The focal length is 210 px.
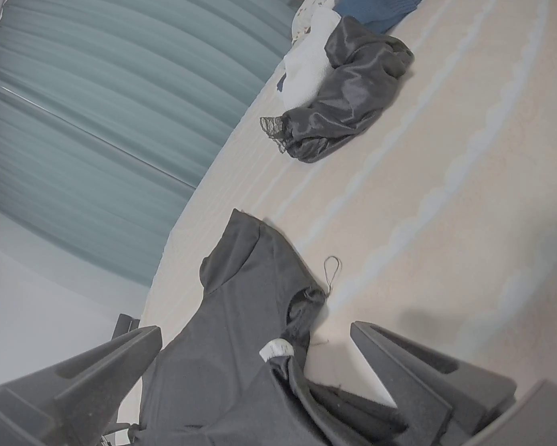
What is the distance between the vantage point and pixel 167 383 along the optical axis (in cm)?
30.5

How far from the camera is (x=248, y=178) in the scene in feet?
1.570

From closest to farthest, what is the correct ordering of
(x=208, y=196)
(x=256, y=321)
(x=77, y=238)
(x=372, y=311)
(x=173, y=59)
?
(x=372, y=311), (x=256, y=321), (x=208, y=196), (x=173, y=59), (x=77, y=238)

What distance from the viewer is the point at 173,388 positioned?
0.913 ft

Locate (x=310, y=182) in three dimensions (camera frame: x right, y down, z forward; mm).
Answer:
(41, -51, 262)

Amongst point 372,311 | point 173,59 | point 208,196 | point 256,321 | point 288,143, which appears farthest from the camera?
point 173,59

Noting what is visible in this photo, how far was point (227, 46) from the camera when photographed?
3.516ft

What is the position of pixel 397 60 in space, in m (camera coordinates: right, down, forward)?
(0.130, -0.167, 0.170)

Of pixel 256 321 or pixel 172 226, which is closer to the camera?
pixel 256 321

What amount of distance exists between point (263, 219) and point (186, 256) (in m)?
0.471

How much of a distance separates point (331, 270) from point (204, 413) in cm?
23.9

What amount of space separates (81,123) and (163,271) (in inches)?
53.76

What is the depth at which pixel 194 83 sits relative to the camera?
3.800 ft

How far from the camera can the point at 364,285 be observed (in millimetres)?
145

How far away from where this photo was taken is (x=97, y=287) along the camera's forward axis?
1744 millimetres

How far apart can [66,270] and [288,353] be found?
2.786 meters

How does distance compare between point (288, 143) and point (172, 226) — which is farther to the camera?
point (172, 226)

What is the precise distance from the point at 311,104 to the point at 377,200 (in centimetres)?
16.9

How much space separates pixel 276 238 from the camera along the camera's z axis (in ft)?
0.792

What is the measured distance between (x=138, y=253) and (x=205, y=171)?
1.214 meters

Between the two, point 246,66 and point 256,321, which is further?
point 246,66

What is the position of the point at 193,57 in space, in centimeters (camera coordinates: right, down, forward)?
(-52.1, -108.9, 106.3)

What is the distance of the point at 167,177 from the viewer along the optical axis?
150.2 centimetres
